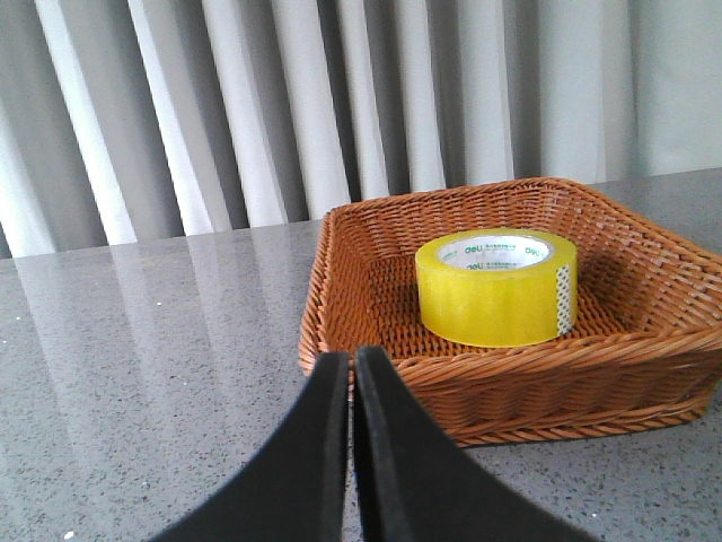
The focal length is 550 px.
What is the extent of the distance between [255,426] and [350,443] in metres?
0.12

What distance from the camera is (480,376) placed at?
10.26 inches

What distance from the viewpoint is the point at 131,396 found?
1.303 feet

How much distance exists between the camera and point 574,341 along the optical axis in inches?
10.49

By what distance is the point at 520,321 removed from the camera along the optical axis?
353mm

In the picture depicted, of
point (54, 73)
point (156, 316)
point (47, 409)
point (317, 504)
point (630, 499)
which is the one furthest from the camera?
point (54, 73)

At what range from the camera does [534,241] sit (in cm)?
40.3

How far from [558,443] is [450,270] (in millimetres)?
125

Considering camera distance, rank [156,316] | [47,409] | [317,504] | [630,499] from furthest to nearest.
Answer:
[156,316] > [47,409] > [630,499] > [317,504]

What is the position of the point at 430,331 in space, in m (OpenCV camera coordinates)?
(0.051, 0.063, 0.407)

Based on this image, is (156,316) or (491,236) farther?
(156,316)

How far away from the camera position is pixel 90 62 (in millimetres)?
708

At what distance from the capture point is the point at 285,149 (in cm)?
77.6

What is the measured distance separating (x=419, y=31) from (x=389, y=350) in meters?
0.46

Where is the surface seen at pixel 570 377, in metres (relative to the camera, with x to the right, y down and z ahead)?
(0.100, 0.063, 0.268)

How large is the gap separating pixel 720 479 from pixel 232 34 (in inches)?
26.19

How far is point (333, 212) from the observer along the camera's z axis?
1.787 ft

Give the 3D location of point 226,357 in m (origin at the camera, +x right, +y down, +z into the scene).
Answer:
(-0.104, 0.086, 0.427)

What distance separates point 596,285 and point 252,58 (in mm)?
512

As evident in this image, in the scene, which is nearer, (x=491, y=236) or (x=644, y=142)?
(x=491, y=236)

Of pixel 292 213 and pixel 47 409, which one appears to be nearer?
pixel 47 409

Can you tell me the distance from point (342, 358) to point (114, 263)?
0.67 meters

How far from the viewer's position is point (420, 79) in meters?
0.72
